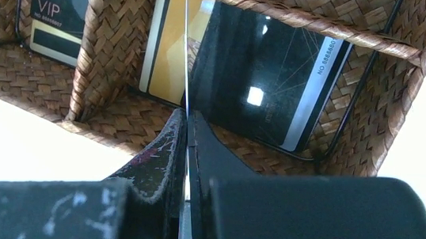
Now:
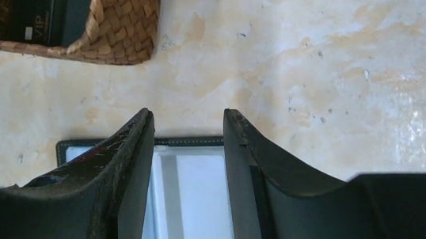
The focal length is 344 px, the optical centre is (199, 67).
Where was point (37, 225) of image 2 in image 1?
on the gripper
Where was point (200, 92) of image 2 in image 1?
hidden
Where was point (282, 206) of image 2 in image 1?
on the gripper
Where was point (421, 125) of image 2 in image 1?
out of view
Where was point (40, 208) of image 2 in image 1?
on the gripper
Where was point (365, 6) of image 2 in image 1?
out of view
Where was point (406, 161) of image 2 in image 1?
out of view
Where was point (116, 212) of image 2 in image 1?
on the gripper
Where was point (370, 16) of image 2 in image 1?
out of view
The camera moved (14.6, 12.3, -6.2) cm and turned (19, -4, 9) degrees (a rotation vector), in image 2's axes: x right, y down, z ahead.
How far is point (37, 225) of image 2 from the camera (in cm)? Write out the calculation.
Match in image 1: it moves with the camera, so can't triangulate
Depth by eye ≈ 4.5 cm
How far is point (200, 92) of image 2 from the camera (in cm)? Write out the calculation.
Match in image 1: hidden, so can't triangulate
Depth by eye ≈ 25.0 cm
